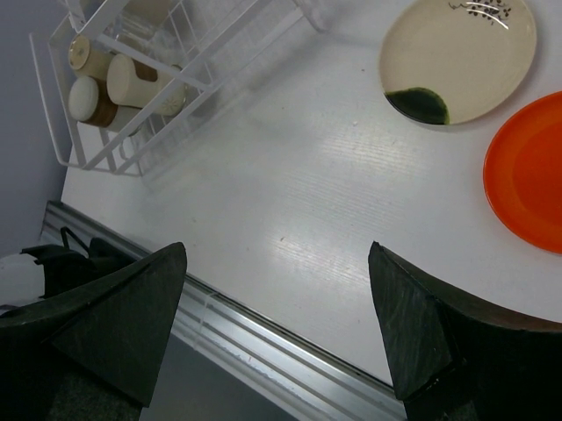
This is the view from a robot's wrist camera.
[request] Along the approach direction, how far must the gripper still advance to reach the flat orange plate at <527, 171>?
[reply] 16.0cm
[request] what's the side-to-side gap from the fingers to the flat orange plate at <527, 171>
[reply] 23.5cm right
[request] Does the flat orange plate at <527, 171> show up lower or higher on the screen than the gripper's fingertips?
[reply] higher
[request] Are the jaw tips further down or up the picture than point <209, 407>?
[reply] up
